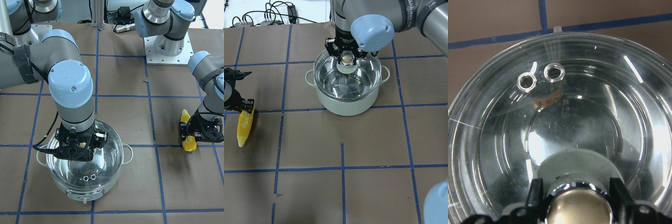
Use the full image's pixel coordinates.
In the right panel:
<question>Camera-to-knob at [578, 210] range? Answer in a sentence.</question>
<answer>In camera coordinates, the knob at [578, 210] has a depth of 12.9 centimetres.</answer>
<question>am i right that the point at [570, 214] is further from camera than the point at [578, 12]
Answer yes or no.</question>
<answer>no</answer>
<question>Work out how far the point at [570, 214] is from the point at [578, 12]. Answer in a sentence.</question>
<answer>The actual distance between the point at [570, 214] and the point at [578, 12] is close to 28.3 centimetres.</answer>
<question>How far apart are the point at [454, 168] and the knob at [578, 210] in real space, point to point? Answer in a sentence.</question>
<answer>The distance from the point at [454, 168] to the knob at [578, 210] is 13.3 centimetres.</answer>
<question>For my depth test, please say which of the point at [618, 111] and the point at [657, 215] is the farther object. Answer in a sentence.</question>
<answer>In terms of distance to the camera, between the point at [618, 111] and the point at [657, 215] the larger belongs to the point at [618, 111].</answer>
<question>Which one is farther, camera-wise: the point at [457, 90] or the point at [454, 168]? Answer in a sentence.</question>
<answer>Between the point at [457, 90] and the point at [454, 168], the more distant from the lens is the point at [457, 90].</answer>
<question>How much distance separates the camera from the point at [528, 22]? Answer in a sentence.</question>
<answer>The point at [528, 22] has a depth from the camera of 32.4 centimetres.</answer>
